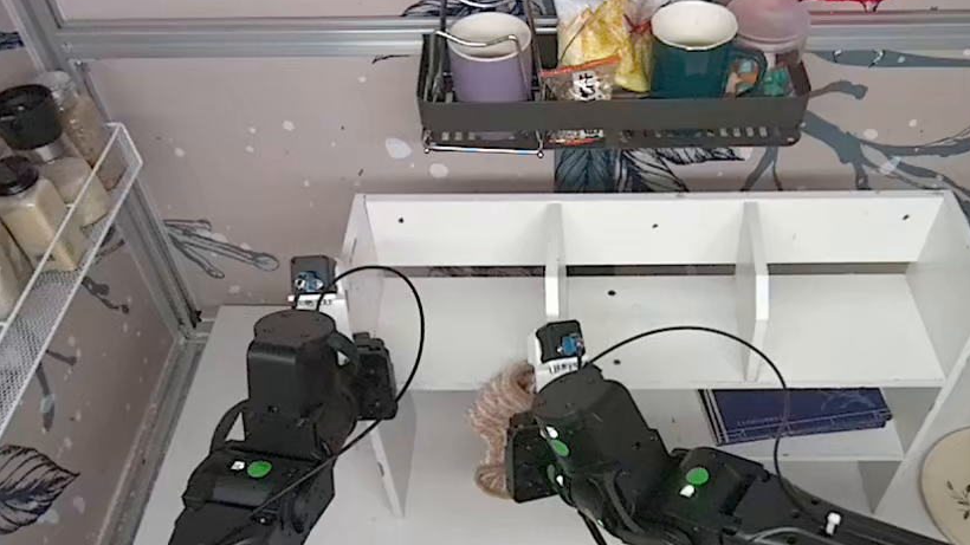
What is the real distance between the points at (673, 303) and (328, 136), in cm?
50.6
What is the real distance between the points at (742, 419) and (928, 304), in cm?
21.9
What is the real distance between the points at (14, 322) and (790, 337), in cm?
70.3
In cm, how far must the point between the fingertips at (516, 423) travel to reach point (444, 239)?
20.6
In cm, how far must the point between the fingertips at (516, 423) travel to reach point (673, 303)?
21.9
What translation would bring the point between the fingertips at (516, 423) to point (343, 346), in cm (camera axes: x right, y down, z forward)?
-11.6, -6.6, -18.9
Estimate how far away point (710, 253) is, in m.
0.884
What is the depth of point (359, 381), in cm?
71.8
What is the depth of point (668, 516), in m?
0.572
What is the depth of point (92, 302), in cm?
107.0
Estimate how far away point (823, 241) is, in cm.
87.2
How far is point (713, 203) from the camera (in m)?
0.829
